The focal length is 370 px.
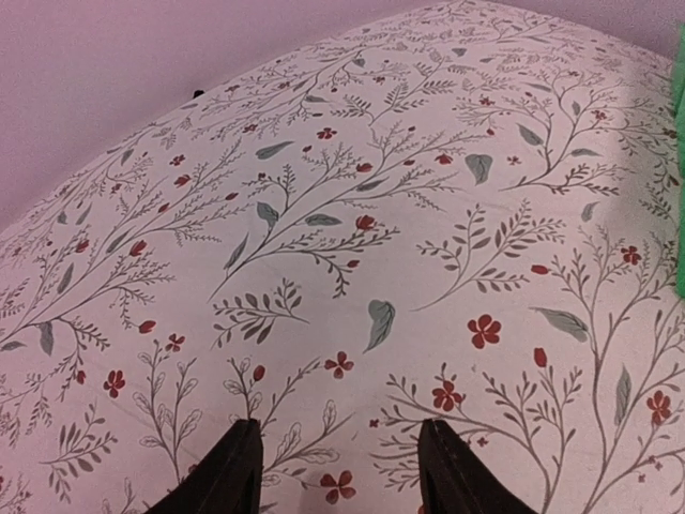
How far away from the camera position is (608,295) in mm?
151

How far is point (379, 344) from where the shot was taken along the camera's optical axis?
0.535 ft

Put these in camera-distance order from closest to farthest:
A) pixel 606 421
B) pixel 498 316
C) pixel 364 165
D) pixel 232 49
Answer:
pixel 606 421
pixel 498 316
pixel 364 165
pixel 232 49

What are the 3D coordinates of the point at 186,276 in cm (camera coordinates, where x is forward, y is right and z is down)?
(21.3, -9.4, 1.5)

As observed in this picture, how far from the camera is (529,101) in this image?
0.904 ft

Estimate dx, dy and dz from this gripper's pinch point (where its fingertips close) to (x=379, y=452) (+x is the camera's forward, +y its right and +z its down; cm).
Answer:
(3.8, 1.6, 2.9)

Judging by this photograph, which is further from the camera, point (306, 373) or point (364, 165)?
point (364, 165)

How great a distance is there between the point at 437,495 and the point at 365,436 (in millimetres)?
66

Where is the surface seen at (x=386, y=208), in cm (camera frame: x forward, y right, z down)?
(21.8, 2.9, -2.6)

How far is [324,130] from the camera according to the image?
0.290 meters

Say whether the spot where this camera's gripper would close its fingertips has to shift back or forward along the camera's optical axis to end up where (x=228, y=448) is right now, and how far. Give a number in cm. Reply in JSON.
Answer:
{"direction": "back", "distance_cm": 1.8}

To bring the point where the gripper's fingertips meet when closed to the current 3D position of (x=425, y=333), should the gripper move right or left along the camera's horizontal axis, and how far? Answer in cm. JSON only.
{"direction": "right", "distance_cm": 3.9}

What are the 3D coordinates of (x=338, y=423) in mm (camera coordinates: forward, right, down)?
(142, 0, 72)

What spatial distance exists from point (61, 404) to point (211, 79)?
0.430 m

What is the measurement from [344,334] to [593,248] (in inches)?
5.72

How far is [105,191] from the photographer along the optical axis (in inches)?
12.20

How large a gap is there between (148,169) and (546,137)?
0.349 metres

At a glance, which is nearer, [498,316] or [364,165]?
[498,316]

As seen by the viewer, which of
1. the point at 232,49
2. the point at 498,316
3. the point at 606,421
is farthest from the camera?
the point at 232,49

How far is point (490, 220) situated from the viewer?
0.647ft

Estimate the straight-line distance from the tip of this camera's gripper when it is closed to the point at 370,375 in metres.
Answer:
0.062

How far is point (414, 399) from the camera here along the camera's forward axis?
0.143m

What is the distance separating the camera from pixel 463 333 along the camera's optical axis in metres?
0.158

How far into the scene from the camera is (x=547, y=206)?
196mm

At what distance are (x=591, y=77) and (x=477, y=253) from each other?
29.2cm

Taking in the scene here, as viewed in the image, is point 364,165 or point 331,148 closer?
point 364,165

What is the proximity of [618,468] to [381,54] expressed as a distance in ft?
1.429
